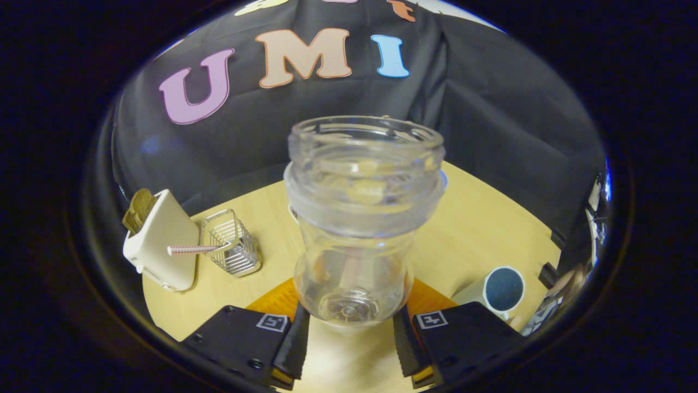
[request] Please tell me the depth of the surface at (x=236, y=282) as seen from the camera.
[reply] About 0.240 meters from the camera.
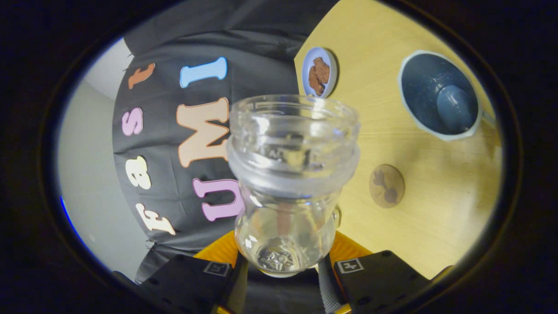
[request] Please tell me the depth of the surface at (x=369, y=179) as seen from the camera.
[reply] About 0.275 meters from the camera.
